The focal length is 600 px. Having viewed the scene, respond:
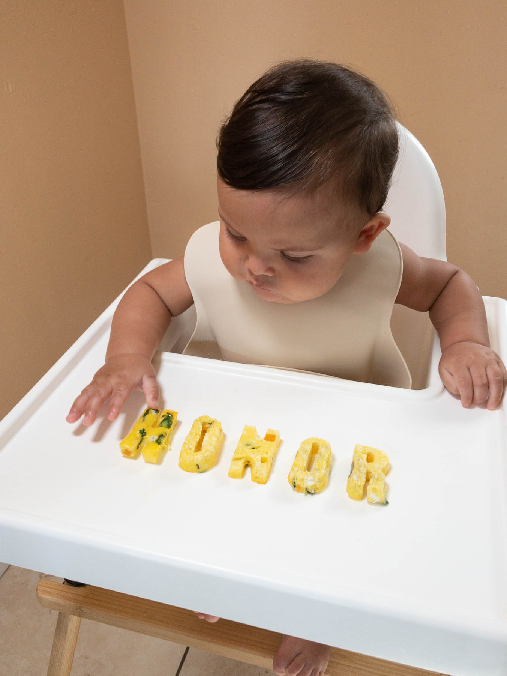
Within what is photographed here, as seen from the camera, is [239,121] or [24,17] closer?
[239,121]

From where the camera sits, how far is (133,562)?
41 centimetres

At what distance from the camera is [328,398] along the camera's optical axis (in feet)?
1.82

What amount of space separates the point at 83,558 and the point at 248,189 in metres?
0.33

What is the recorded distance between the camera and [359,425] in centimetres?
53

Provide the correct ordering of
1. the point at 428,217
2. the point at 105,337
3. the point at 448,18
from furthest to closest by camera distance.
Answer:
the point at 448,18, the point at 428,217, the point at 105,337

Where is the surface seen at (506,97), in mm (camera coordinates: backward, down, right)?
(-1087, -445, 467)

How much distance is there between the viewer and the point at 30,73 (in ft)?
3.09

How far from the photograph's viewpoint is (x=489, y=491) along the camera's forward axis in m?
0.46

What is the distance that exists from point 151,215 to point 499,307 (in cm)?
93

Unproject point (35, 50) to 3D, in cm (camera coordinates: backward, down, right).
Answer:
(-95, -46, -35)

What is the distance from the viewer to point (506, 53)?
1.05 metres

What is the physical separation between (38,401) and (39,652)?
0.62m

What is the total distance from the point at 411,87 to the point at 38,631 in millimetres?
1166

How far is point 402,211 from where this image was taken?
0.82 metres

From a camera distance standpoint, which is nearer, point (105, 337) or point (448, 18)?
point (105, 337)

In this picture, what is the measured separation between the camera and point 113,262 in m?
1.29

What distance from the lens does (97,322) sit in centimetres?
68

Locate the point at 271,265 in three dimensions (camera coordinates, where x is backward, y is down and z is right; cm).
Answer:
(-57, -7, 2)

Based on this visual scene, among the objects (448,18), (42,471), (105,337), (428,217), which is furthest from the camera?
(448,18)

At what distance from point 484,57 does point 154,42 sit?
64 cm

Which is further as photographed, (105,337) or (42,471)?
(105,337)

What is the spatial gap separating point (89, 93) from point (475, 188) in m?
0.78
